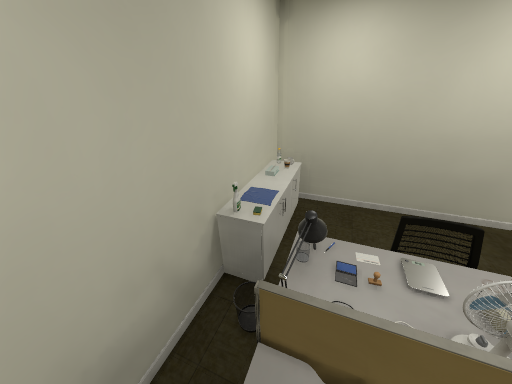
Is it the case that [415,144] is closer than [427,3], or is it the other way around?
[427,3]

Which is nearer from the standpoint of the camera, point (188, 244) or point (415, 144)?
point (188, 244)

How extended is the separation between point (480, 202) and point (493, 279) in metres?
2.225

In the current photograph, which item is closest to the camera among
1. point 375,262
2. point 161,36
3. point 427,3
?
point 161,36

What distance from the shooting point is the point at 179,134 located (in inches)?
49.72

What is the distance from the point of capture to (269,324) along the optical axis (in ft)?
2.591

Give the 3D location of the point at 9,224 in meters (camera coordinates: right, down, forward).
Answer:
(-0.780, 0.103, 0.643)

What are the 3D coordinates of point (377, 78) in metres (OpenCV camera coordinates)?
(1.466, -1.369, 2.449)

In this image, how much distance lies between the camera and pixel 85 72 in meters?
0.769

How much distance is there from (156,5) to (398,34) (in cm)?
252.1

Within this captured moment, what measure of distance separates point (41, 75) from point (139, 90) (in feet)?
1.192

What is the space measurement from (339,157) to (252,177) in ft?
4.631

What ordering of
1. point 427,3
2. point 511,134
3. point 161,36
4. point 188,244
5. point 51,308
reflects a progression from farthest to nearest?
point 511,134 → point 427,3 → point 188,244 → point 161,36 → point 51,308

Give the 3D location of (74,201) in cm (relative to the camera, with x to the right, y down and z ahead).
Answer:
(-71.2, 3.7, 79.7)

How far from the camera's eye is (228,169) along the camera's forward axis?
6.254 feet

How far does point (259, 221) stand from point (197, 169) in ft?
2.071

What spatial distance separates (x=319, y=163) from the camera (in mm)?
3147

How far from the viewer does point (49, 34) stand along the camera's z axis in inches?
26.14

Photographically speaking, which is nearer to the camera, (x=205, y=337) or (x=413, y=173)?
(x=205, y=337)

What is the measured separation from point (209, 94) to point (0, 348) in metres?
1.552

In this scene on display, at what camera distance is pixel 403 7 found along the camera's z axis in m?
2.124

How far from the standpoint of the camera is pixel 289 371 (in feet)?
2.466

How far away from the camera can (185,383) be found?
1.314 meters
